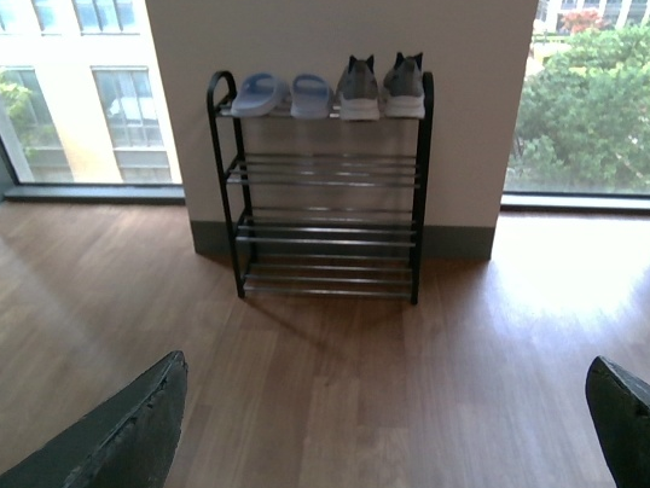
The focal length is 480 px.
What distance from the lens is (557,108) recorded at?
1.657m

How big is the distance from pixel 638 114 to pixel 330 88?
118.2cm

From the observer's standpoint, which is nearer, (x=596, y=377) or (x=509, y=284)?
(x=596, y=377)

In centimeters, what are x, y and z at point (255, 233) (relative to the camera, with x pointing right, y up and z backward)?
(-21.1, 3.0, -148.8)

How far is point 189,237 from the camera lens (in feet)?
5.259

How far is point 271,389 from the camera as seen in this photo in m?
1.035

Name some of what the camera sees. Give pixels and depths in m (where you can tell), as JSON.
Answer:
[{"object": "grey sneakers", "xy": [359, 89], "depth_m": 1.075}, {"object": "black-framed shoe rack", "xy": [323, 193]}, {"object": "pale blue slides", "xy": [277, 94], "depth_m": 1.147}]

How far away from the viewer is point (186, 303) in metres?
1.301

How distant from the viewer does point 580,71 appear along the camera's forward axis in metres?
1.595

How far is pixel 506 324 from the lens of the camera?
1.188 m

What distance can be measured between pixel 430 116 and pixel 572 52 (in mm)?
828

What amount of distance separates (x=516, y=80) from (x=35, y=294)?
1409 millimetres

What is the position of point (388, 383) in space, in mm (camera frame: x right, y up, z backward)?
(139, -305, -1034)

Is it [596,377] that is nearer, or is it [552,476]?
[596,377]

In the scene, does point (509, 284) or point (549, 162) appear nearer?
point (509, 284)

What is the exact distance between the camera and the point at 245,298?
1307 mm

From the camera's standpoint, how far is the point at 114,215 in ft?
5.779

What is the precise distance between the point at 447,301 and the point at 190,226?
91.0 cm
